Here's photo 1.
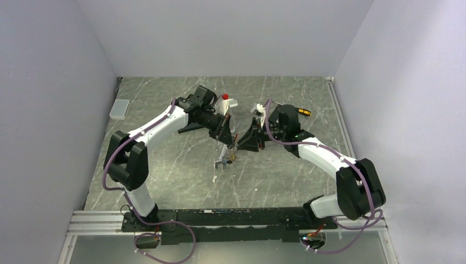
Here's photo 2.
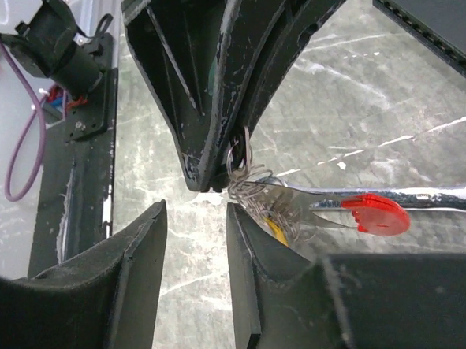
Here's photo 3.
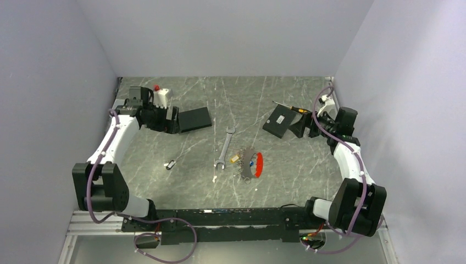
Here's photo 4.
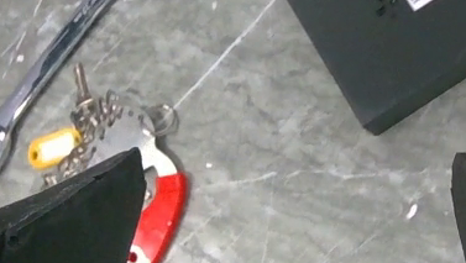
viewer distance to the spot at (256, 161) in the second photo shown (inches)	13.8
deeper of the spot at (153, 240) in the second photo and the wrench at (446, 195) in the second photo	wrench at (446, 195) in the second photo
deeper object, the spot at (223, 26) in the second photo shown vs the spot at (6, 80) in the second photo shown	spot at (6, 80) in the second photo shown
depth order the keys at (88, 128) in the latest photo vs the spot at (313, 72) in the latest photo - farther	keys at (88, 128) in the latest photo
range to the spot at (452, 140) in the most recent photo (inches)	10.6
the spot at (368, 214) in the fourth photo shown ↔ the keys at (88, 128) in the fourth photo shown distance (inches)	8.4
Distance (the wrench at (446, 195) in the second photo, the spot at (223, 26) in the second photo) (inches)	9.6
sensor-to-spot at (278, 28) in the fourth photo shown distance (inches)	13.2
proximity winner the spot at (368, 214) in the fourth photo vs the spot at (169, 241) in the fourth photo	spot at (368, 214) in the fourth photo
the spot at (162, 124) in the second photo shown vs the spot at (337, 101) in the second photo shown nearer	spot at (337, 101) in the second photo shown
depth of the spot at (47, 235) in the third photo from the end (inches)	16.1
